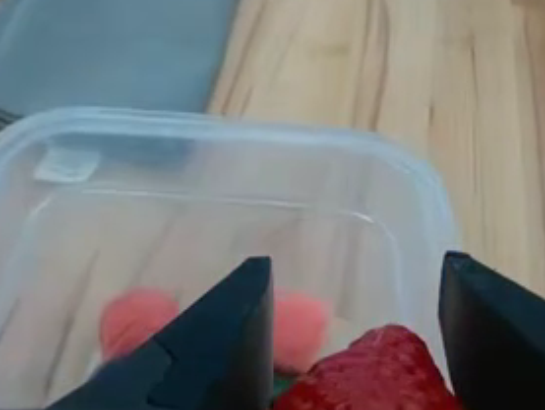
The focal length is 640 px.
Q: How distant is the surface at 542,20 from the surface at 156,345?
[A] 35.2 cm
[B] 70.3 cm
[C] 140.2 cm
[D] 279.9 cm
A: A
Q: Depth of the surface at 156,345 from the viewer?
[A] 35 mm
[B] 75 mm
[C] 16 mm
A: B
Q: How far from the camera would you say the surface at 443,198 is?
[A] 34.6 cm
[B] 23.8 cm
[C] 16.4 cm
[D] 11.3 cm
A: C
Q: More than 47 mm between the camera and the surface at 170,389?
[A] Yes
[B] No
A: A
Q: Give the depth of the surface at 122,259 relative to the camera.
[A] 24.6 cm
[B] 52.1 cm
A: A
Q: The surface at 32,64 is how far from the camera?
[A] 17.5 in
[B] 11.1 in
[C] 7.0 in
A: B
